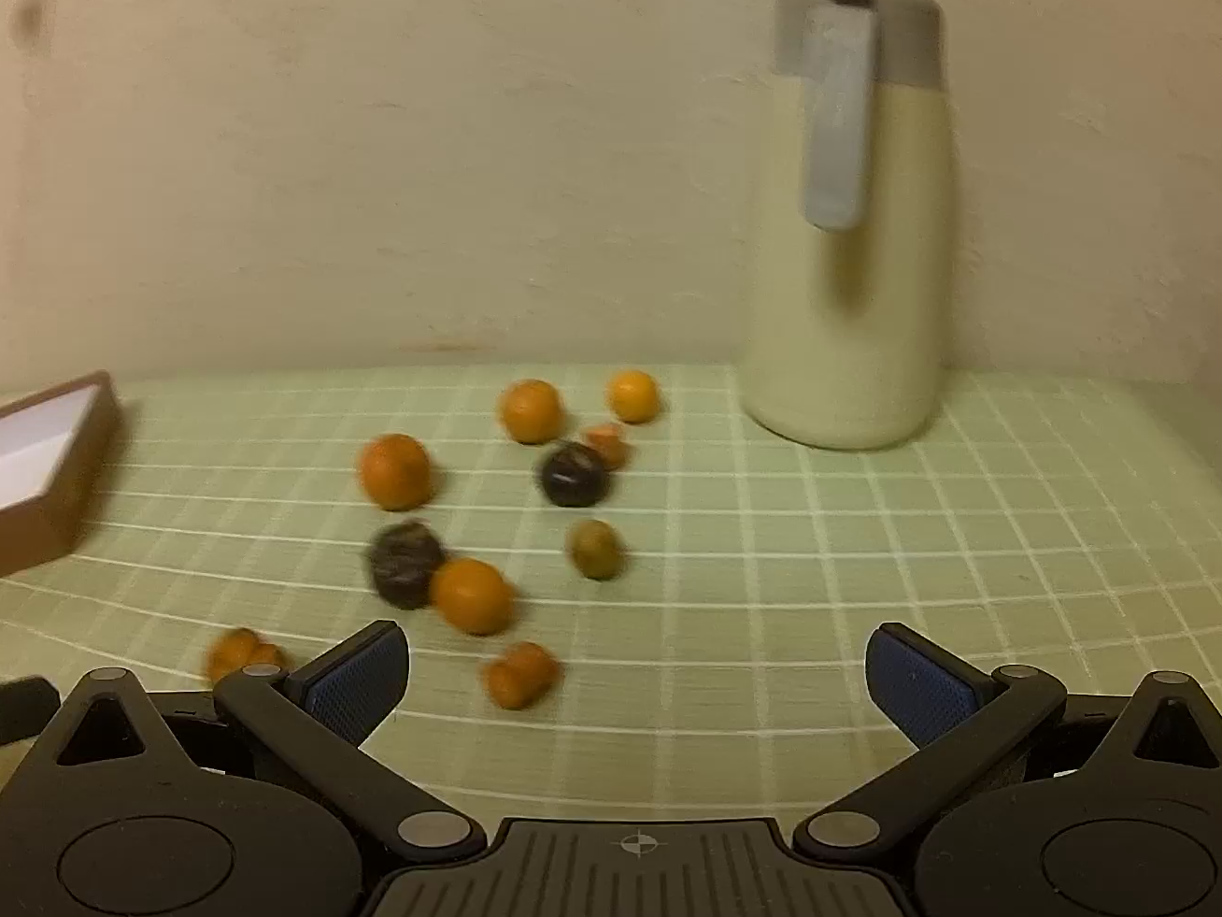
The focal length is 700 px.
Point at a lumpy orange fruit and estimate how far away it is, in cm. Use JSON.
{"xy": [528, 407], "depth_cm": 40.1}
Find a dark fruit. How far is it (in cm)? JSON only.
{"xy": [404, 558], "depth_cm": 29.6}
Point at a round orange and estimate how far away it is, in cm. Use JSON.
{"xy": [393, 465], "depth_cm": 34.8}
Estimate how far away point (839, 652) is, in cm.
27.8
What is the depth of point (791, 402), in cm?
39.7
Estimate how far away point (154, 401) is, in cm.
48.4
